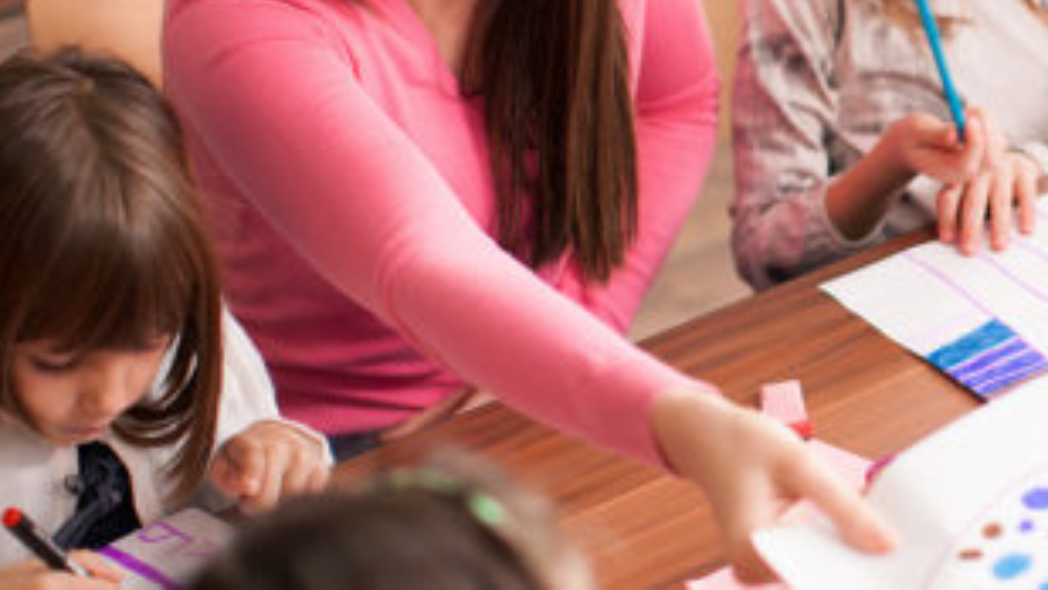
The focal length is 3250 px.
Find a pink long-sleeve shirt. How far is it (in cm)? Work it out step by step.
Pixel: (422, 191)
Edges: (164, 42), (686, 381)
Size in pixels = √((686 − 164)² + (381 − 42)²) = 622 px
True size ≈ 41.2 cm
Distance = focal length × true size / size in pixels = 3250 × 41.2 / 622 = 215.3 cm
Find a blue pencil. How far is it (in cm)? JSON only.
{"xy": [937, 49], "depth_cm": 240.2}
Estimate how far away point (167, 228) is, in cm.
199.1
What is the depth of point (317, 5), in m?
2.19
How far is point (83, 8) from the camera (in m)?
2.48
